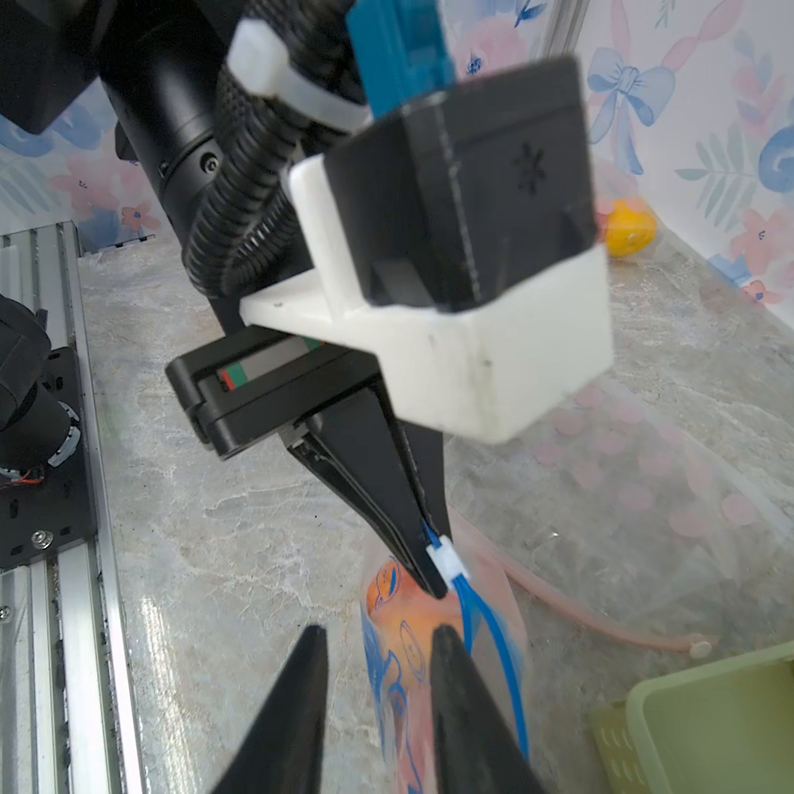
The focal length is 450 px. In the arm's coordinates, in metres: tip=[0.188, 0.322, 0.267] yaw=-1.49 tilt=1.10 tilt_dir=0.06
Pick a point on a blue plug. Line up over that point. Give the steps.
Blue plug: pixel (401, 49)
Going straight down, the gripper lands at: (366, 721)
Gap right in the picture ≈ -0.003 m
Gap up in the picture ≈ 0.052 m
Picture right, in the arm's axes = (cos(yaw), sin(yaw)) = (cos(-1.49), sin(-1.49)) = (0.081, -0.997)
Picture up, in the arm's axes = (-sin(yaw), cos(yaw)) = (0.997, 0.081)
Move = gap right × picture right + gap up × picture up = -0.003 × (0.081, -0.997) + 0.052 × (0.997, 0.081) = (0.052, 0.007) m
Goal = tip + move = (0.188, 0.322) + (0.052, 0.007) = (0.240, 0.329) m
Distance to move = √(0.052² + 0.007²) = 0.052 m
Lined up to begin with (within 0.02 m)? 0.052 ≥ 0.02, so no
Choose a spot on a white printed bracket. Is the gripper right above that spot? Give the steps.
White printed bracket: pixel (470, 364)
Going straight down, the gripper lands at: (366, 721)
Gap right in the picture ≈ 0.008 m
Gap up in the picture ≈ 0.022 m
Picture right, in the arm's axes = (cos(yaw), sin(yaw)) = (cos(-1.49), sin(-1.49)) = (0.081, -0.997)
Picture up, in the arm's axes = (-sin(yaw), cos(yaw)) = (0.997, 0.081)
Move = gap right × picture right + gap up × picture up = 0.008 × (0.081, -0.997) + 0.022 × (0.997, 0.081) = (0.023, -0.006) m
Goal = tip + move = (0.188, 0.322) + (0.023, -0.006) = (0.211, 0.316) m
Distance to move = √(0.023² + (-0.006)²) = 0.024 m
Lined up (within 0.02 m)? 0.024 ≥ 0.02, so no
